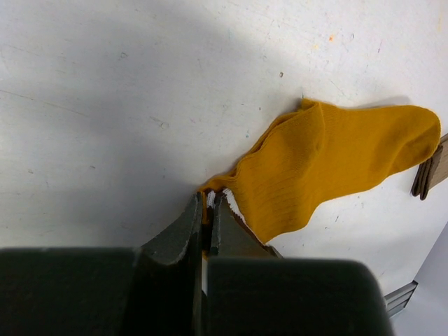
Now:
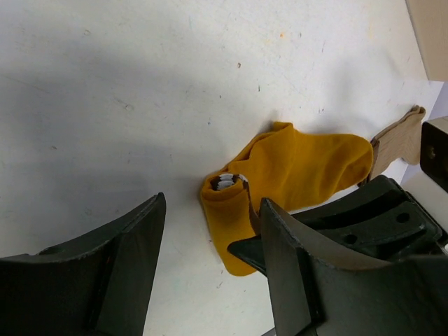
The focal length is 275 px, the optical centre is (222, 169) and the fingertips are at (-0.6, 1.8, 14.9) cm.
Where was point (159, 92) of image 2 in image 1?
[196, 108]
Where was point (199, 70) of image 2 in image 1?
[238, 83]
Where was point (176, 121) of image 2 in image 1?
[212, 136]
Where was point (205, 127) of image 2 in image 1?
[243, 140]
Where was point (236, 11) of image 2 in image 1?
[280, 17]
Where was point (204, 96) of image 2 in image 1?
[242, 109]
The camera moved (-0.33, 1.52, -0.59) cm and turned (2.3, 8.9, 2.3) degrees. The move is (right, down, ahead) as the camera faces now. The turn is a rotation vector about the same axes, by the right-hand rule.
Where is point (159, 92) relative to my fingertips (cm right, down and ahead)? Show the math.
Same point in image 1: (196, 108)
Lens distortion: small
With the camera's turn undone = (196, 108) rotated by (-2.3, -8.9, -2.3) degrees = (150, 120)
Disparity in y = 120 - 92 = 28 px
Pixels from centre = 120 - 169 = -49 px
Depth = (focal length · move down - pixels from centre · move ahead) / disparity = (275 · 1.52 - (-49) · (-0.59)) / 28 = (418 - 28.91) / 28 = 389.09 / 28 = 13.9 cm
Right of the camera = (x - centre x) · depth / focal length = (159 - 222) · 13.9 / 275 = -3.2 cm
Down from the camera = (y - centre y) · depth / focal length = (92 - 169) · 13.9 / 275 = -3.9 cm
From the fingertips = (right, down, depth) - fingertips = (-3.2, -3.9, 13.9) - (-0.6, 1.8, 14.9) = (-2.6, -5.7, -1.0) cm
Is that point where the fingertips would close? no
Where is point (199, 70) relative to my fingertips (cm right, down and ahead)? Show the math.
Same point in image 1: (238, 83)
Lens distortion: small
With the camera's turn undone = (238, 83) rotated by (-2.3, -8.9, -2.3) degrees = (192, 95)
Disparity in y = 95 - 70 = 25 px
Pixels from centre = 95 - 169 = -74 px
Depth = (focal length · move down - pixels from centre · move ahead) / disparity = (275 · 1.52 - (-74) · (-0.59)) / 25 = (418 - 43.66) / 25 = 374.34 / 25 = 15.0 cm
Right of the camera = (x - centre x) · depth / focal length = (199 - 222) · 15.0 / 275 = -1.3 cm
Down from the camera = (y - centre y) · depth / focal length = (70 - 169) · 15.0 / 275 = -5.4 cm
From the fingertips = (right, down, depth) - fingertips = (-1.3, -5.4, 15.0) - (-0.6, 1.8, 14.9) = (-0.7, -7.2, 0.1) cm
Is that point where the fingertips would close? no
